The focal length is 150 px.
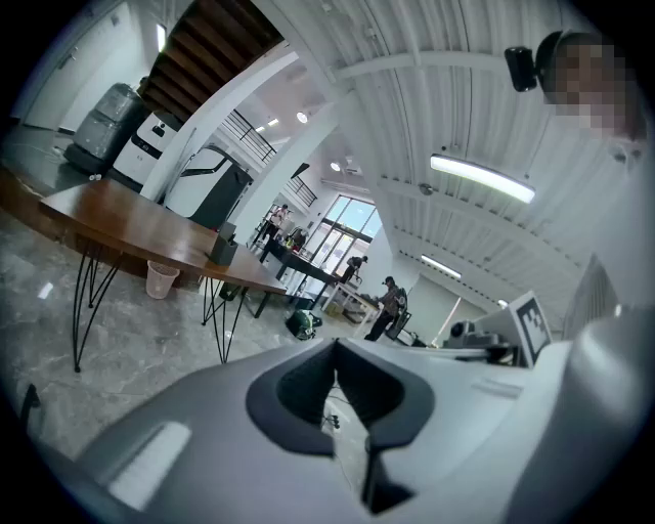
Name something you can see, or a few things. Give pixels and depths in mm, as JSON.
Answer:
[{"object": "holder", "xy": [223, 250], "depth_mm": 537}]

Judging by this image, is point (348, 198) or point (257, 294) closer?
point (257, 294)

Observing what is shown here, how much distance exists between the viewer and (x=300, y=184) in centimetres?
538.4

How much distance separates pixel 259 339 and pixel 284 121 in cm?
560.9

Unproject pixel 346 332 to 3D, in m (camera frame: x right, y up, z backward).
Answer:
(0.326, -1.356, -2.824)

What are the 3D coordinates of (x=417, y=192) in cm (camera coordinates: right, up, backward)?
(141.6, 112.3, -218.9)

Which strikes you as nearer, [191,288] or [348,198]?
[191,288]

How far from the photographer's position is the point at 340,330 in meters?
2.731

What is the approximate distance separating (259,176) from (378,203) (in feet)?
8.020

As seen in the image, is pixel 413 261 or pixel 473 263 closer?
pixel 473 263

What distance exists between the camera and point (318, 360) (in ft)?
0.270

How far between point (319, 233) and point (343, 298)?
2397 mm

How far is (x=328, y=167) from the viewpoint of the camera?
5.348 metres

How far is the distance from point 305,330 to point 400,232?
3.376m

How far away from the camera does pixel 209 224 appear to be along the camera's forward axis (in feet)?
4.522

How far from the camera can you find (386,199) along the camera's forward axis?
2.989m

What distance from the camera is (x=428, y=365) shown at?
6.0 cm

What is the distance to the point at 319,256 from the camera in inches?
194.16
